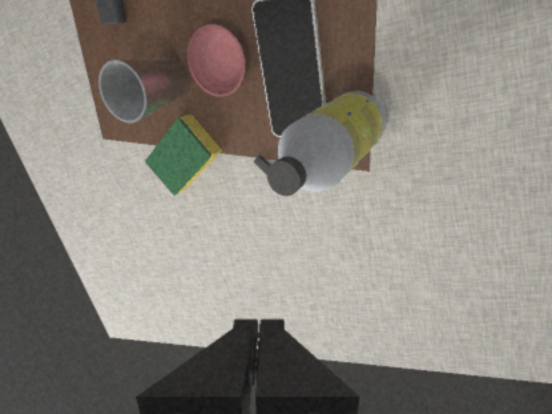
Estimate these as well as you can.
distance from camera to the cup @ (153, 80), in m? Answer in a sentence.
Seen from the camera, the cup @ (153, 80) lies at a depth of 0.518m.

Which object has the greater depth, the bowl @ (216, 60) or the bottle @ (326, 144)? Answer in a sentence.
Comparing how far the bowl @ (216, 60) and the bottle @ (326, 144) are from the camera, the farther is the bowl.

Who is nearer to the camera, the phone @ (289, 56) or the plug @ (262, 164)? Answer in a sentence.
Looking at the phone @ (289, 56) and the plug @ (262, 164), what sits nearer the lens is the phone.

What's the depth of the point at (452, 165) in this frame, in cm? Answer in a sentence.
In camera coordinates, the point at (452, 165) has a depth of 47.1cm.

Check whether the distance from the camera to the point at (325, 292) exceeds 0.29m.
yes

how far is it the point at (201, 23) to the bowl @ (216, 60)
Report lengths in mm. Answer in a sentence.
Measured point to point, the point at (201, 23) and the bowl @ (216, 60) are 47mm apart.

